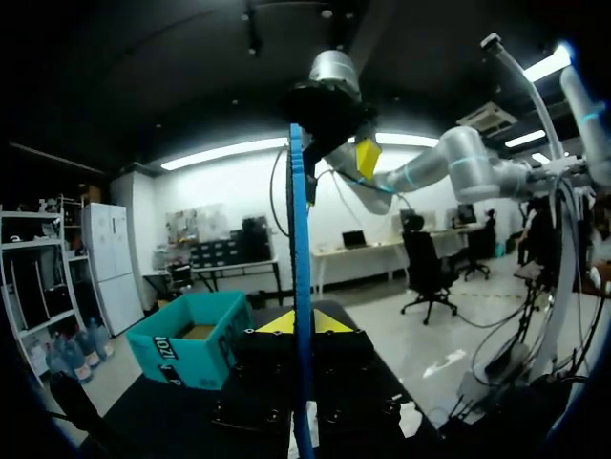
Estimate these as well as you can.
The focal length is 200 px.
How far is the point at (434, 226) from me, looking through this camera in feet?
10.8 feet.
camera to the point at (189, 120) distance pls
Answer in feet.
8.3 feet.
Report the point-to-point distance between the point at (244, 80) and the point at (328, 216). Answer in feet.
7.9 feet.
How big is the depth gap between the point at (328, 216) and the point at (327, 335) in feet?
10.0 feet.
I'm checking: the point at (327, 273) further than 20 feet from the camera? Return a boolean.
False
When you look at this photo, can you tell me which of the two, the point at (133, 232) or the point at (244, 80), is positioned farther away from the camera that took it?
The point at (133, 232).
